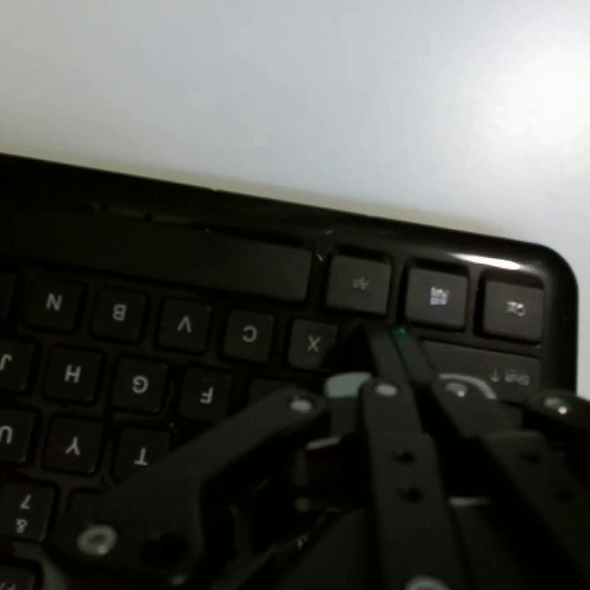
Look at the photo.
I'm about to grab the Ctrl key. How wide is it? (Unit: centimeters) 1.9 cm.
Estimate the distance from the camera to the keyboard. (Unit: centimeters) 17.9 cm.
What's the depth of the Ctrl key in this frame? (Unit: centimeters) 18.2 cm.
